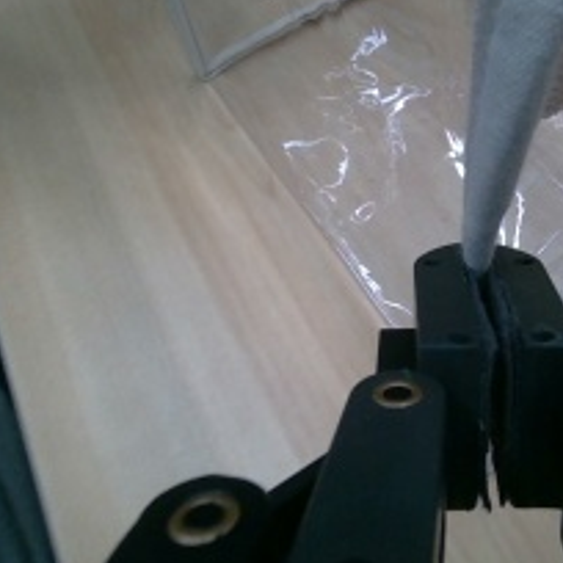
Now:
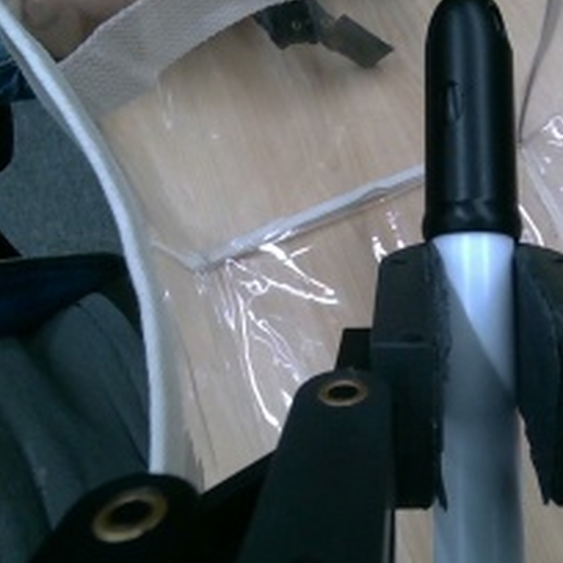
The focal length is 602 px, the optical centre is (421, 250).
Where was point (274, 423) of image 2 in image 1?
[159, 434]
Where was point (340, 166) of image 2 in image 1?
[237, 122]
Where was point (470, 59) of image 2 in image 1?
moved
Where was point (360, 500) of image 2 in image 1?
on the gripper
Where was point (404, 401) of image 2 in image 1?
on the gripper
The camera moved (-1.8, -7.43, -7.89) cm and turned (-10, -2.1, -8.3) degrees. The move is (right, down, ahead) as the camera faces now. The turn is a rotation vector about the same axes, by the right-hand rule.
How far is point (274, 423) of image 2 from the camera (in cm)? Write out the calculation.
Same point in image 1: (159, 434)
Lens distortion: small
With the camera's turn undone = (159, 434) rotated by (10, 2.1, 8.3) degrees = (177, 287)
Shift in y = 287 − 423 = -136 px
Pixels from centre = 287 − 250 = 37 px
Depth = (focal length × move down − pixels from centre × move ahead) / shift = (602 × (-7.43) − 37 × (-7.89)) / (-136) = (-4472.86 − (-291.93)) / (-136) = -4180.93 / (-136) = 30.7 cm
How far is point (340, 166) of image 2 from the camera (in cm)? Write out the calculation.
Same point in image 1: (237, 122)
Lens distortion: small
With the camera's turn undone = (237, 122) rotated by (10, 2.1, 8.3) degrees = (280, -17)
Shift in y = -17 − 166 = -183 px
Pixels from centre = -17 − 250 = -267 px
Depth = (focal length × move down − pixels from centre × move ahead) / shift = (602 × (-7.43) − (-267) × (-7.89)) / (-183) = (-4472.86 − 2106.63) / (-183) = -6579.49 / (-183) = 36.0 cm
